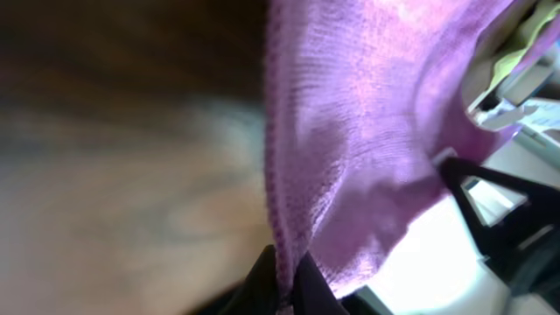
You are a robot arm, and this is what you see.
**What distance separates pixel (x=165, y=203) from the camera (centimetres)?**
10.5 cm

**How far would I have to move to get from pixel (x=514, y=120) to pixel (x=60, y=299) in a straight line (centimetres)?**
143.6 cm

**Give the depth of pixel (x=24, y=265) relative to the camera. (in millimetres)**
78 mm

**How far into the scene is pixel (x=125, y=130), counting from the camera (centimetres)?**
6.9 cm

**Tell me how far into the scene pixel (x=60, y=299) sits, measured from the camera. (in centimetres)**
10.2 cm

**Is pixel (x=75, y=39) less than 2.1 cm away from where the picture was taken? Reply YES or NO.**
NO

